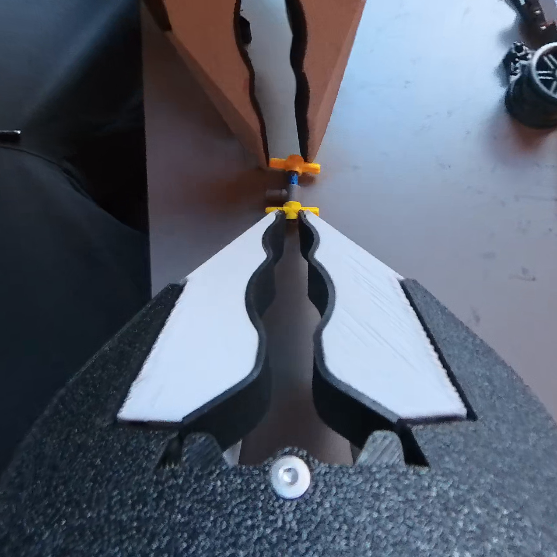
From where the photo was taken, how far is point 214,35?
0.111 m

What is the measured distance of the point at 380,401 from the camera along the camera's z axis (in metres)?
0.067

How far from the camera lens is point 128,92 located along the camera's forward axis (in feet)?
1.119

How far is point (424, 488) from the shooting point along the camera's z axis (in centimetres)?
5.2

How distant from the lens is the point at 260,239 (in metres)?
0.115

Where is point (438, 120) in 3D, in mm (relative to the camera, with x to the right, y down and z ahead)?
(77, -77, 160)

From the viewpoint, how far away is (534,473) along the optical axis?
0.057 m

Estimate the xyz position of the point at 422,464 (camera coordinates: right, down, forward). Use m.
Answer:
(0.024, 0.030, 0.060)

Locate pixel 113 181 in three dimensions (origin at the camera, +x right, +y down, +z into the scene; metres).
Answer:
(-0.172, -0.105, 0.369)

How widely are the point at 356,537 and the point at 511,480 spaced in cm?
2.8

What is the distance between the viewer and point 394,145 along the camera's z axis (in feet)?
0.522

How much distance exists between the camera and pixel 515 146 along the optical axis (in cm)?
15.6

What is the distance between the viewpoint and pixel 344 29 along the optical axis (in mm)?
114

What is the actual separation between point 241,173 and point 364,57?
0.287 ft
